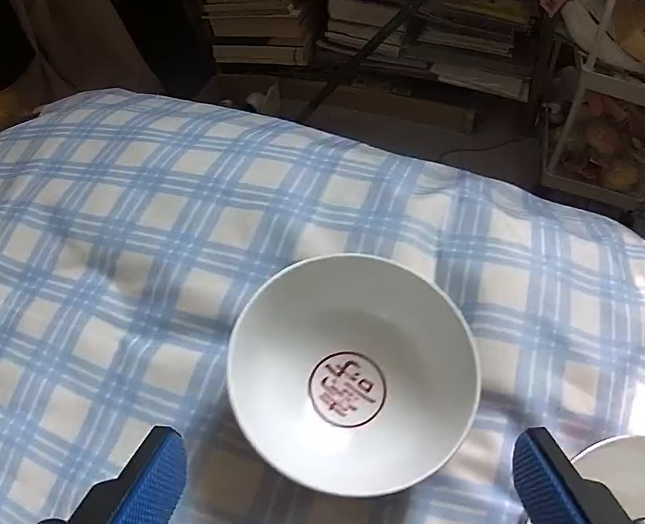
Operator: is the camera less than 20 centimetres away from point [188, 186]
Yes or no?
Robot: no
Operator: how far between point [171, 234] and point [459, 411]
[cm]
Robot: Somewhere around 21.2 centimetres.
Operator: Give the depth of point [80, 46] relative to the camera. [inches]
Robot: It's 33.3 inches away.
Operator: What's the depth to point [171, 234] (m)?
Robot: It's roughly 0.311 metres from the lens.
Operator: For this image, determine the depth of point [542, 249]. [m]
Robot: 0.287 metres, roughly.
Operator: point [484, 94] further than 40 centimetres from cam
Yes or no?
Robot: yes
